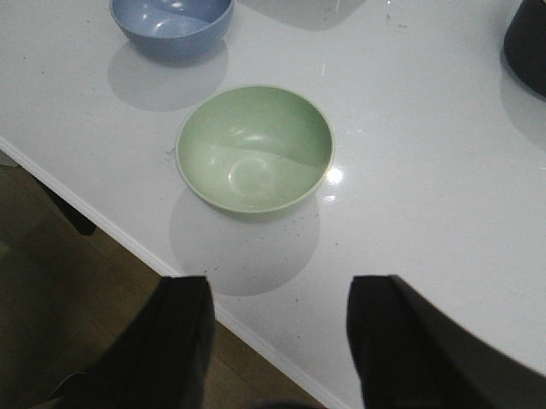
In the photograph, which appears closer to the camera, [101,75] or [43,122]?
[43,122]

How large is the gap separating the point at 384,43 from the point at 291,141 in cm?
20.0

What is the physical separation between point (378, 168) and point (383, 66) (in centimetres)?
14.2

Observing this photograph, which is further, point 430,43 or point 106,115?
point 430,43

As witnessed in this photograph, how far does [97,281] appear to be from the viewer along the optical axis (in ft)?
3.70

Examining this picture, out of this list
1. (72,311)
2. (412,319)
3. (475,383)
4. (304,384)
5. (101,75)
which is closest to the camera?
(475,383)

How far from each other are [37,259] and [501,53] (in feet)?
3.87

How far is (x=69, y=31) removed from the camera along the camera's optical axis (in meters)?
0.51

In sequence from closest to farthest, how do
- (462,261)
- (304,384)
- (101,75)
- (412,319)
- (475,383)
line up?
(475,383), (412,319), (304,384), (462,261), (101,75)

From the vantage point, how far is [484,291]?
345 mm

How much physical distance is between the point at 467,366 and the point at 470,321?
0.969 ft

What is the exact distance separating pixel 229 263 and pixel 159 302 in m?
0.26

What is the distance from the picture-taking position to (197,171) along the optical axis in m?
0.37

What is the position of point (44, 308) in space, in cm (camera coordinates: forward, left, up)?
(109.4, 58.1, -29.3)

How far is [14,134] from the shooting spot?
1.428 ft

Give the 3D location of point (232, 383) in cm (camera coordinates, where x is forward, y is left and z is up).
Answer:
(98.4, 8.8, -44.1)

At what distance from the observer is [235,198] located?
37.9cm

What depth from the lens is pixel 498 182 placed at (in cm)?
39.7

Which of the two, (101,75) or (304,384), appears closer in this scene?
(304,384)

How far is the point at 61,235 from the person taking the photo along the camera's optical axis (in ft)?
3.93

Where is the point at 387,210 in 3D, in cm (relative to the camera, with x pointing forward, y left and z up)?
(38.3, -10.7, -1.5)

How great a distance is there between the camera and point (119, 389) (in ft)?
0.24

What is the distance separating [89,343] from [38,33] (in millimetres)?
795
